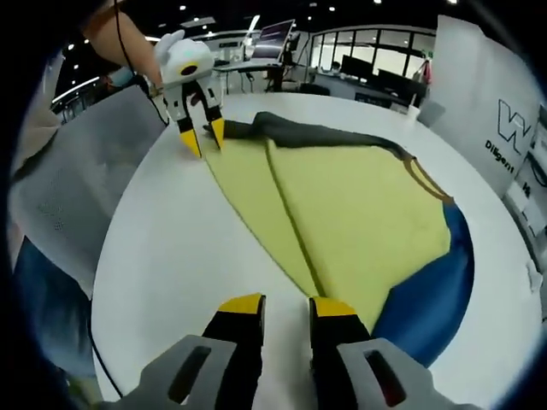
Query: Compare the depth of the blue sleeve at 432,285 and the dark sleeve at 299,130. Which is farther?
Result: It would be the dark sleeve.
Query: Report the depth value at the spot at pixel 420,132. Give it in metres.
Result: Its depth is about 0.538 m.
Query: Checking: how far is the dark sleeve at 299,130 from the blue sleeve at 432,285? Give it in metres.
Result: Best guess: 0.317 m.
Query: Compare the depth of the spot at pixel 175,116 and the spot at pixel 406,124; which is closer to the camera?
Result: the spot at pixel 175,116
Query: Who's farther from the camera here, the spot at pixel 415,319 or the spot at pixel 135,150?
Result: The farther one is the spot at pixel 135,150.
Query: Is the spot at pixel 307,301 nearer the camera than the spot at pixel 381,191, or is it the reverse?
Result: The spot at pixel 307,301, I think.
